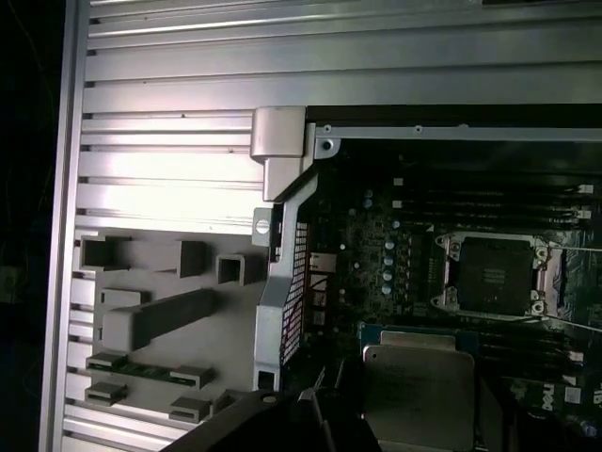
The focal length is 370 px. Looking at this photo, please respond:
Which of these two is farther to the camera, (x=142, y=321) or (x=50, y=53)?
(x=50, y=53)

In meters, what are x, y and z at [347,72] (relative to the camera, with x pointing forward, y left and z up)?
(0.382, -0.050, 0.165)

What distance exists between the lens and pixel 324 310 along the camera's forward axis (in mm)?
353

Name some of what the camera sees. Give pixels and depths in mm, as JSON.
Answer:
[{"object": "cpu", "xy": [419, 386], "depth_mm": 121}]

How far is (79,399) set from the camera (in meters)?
0.464

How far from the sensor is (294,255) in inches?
9.31

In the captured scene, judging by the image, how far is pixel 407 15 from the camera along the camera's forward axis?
0.367 metres

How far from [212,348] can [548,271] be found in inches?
13.23

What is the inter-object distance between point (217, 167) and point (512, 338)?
335 millimetres

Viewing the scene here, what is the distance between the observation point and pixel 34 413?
1.508m

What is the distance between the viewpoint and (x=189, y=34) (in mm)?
429

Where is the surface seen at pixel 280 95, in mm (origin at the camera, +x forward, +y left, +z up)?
(399, 20, 147)

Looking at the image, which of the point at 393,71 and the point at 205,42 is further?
the point at 205,42

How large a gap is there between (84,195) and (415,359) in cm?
46.6

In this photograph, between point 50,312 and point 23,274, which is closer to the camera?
point 50,312

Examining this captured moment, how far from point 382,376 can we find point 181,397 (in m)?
0.357

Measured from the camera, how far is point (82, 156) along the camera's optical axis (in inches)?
18.23

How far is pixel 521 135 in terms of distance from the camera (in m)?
0.189
